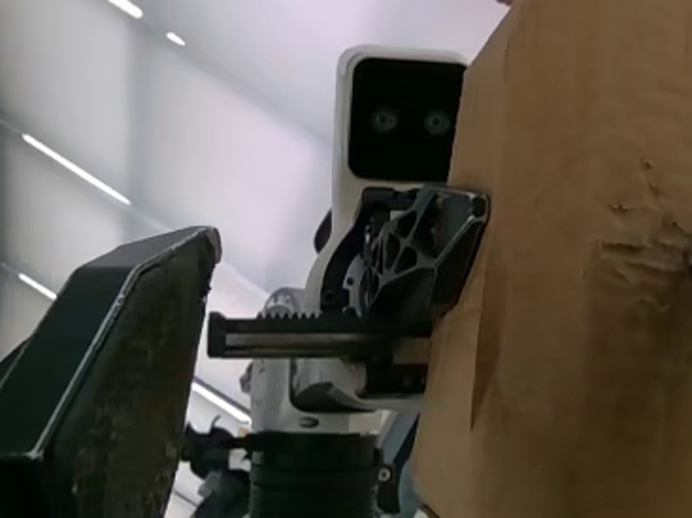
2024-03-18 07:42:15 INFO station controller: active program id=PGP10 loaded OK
- For this image, is the box at pixel (615,388) less than 20 cm away from the camera?
- Yes
- Based on this photo, what's the distance between point (496,509) and the box at pixel (615,388)? Tell me briefly.
- Close to 2.2 cm.
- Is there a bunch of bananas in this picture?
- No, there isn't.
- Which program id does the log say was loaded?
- PGP10
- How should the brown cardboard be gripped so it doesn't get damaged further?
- Gently, without crushing it
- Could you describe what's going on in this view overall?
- A white and black robotic arm with a toothed bar on its gripper is seen up close, next to a large brown cardboard surface. A dark, worn gripper finger sticks in from the left. Behind them is a pale ceiling with bright strips of light.
